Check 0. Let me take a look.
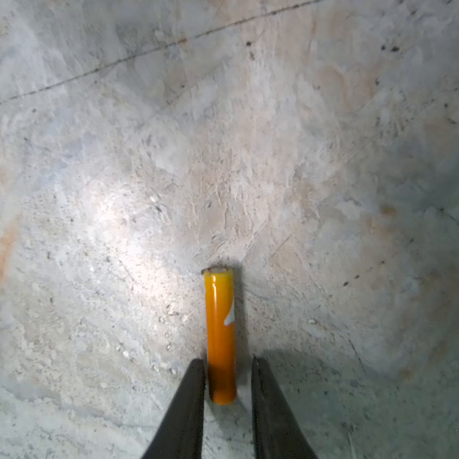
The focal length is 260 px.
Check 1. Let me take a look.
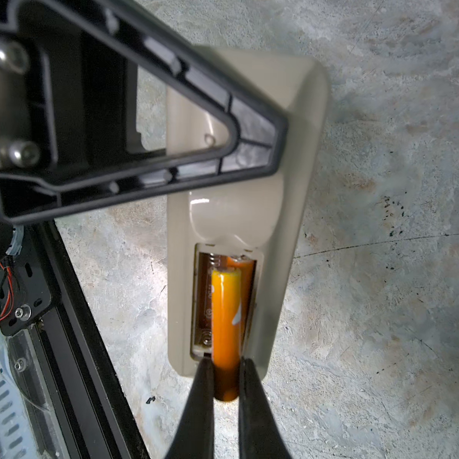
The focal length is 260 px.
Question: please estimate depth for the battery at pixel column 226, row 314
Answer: Around 8.3 cm

